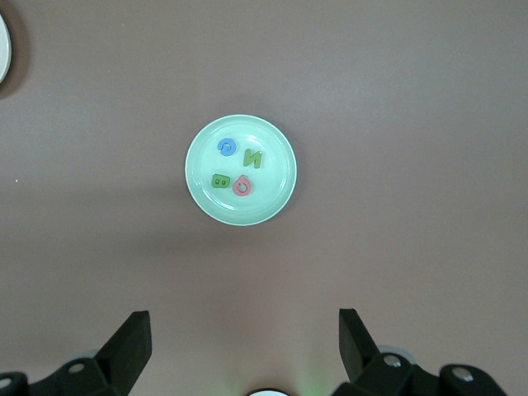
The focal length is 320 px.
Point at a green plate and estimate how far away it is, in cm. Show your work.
Pixel: (241, 167)
Endpoints: (201, 130), (280, 209)
Span in pixels = √((280 - 201)² + (209 - 130)²) = 112 px
Actual span ≈ 19.7 cm
Depth = focal length · actual span / span in pixels = 320 · 19.7 / 112 = 56.3 cm
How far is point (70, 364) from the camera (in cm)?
10.4
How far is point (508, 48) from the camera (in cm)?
53.6
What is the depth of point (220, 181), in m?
0.589
